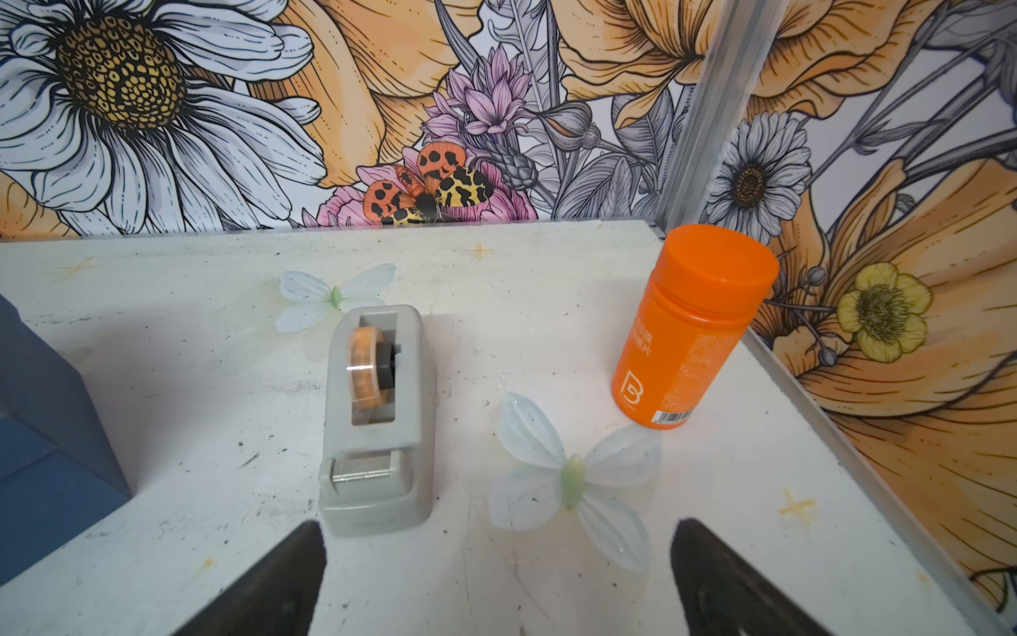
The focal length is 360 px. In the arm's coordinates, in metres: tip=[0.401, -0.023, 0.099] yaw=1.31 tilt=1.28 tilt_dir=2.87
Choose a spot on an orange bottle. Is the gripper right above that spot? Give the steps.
Orange bottle: at (715, 272)
Where the gripper would land: (492, 621)
Error right in the image ≈ 0.101 m
Error up in the image ≈ 0.102 m
Image right, in the arm's axes = (cos(yaw), sin(yaw)) = (cos(1.31), sin(1.31)) = (0.258, 0.966)
Image up, in the arm's axes = (-sin(yaw), cos(yaw)) = (-0.966, 0.258)
Move = error right × image right + error up × image up = 0.101 × (0.258, 0.966) + 0.102 × (-0.966, 0.258) = (-0.072, 0.124) m
New position = tip + move = (0.401, -0.023) + (-0.072, 0.124) = (0.329, 0.101) m
Distance to move = √((-0.072)² + 0.124²) = 0.143 m
Lined up (within 0.02 m)? 0.143 ≥ 0.02, so no
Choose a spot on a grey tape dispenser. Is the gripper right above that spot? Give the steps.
Grey tape dispenser: at (379, 400)
Where the gripper would land: (492, 621)
Error right in the image ≈ -0.061 m
Error up in the image ≈ 0.083 m
Image right, in the arm's axes = (cos(yaw), sin(yaw)) = (cos(1.31), sin(1.31)) = (0.258, 0.966)
Image up, in the arm's axes = (-sin(yaw), cos(yaw)) = (-0.966, 0.258)
Move = error right × image right + error up × image up = -0.061 × (0.258, 0.966) + 0.083 × (-0.966, 0.258) = (-0.096, -0.038) m
New position = tip + move = (0.401, -0.023) + (-0.096, -0.038) = (0.305, -0.061) m
Distance to move = √((-0.096)² + (-0.038)²) = 0.103 m
Lined up (within 0.02 m)? 0.103 ≥ 0.02, so no
